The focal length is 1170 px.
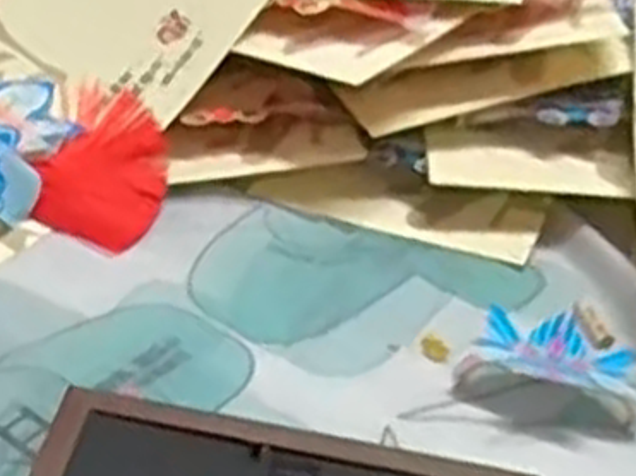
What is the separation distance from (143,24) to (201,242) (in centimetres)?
17.6

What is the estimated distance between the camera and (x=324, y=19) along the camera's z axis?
0.770 meters

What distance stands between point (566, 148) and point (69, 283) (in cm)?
32.9

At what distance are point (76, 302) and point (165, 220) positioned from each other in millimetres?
98

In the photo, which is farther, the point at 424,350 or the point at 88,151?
the point at 88,151

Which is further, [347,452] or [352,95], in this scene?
[352,95]

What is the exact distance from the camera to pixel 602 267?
727 millimetres

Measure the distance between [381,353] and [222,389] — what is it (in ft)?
0.307

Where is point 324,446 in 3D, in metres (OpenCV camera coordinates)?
(0.003, 0.088, 0.499)

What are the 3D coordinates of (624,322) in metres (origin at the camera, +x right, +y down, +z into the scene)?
(0.164, 0.048, 0.688)

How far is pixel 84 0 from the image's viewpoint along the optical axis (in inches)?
31.66

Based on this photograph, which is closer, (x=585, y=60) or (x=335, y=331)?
(x=335, y=331)

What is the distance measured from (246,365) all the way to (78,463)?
0.159m

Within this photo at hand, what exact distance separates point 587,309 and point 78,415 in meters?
0.323

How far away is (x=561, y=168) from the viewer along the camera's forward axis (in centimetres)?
75.4

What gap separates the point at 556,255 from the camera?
73.6 cm

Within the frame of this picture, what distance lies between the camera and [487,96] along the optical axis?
78.0 cm

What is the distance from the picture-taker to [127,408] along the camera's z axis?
494 millimetres

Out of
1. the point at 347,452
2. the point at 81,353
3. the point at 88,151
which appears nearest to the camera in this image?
the point at 347,452

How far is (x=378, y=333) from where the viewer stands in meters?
0.647

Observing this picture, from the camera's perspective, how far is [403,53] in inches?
29.33

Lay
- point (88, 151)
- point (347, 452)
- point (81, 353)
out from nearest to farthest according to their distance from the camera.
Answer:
point (347, 452)
point (81, 353)
point (88, 151)

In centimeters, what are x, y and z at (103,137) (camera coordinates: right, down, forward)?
(-13.5, -6.4, 73.9)
